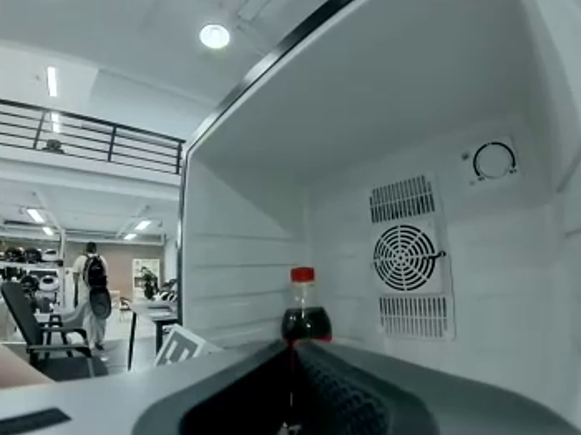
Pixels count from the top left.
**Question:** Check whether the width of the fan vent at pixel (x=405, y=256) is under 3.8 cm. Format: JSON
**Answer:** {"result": false}

